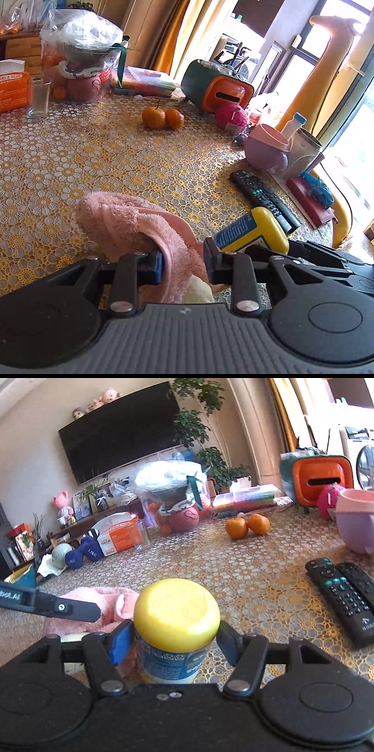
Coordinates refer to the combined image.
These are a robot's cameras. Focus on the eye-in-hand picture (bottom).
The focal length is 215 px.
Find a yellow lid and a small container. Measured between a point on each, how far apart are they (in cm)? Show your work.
Yellow lid: at (177, 613), depth: about 11.3 cm
Small container: at (169, 661), depth: about 11.3 cm
Offset in the image plane: about 2.8 cm
Depth offset = 11.3 - 11.3 = 0.0 cm
Distance = sqrt(offset in the image plane^2 + depth offset^2) = sqrt(2.8^2 + 0.0^2) = 2.8 cm
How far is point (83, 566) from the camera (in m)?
0.64
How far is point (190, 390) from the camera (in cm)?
128.1
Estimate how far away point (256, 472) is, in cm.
160.1
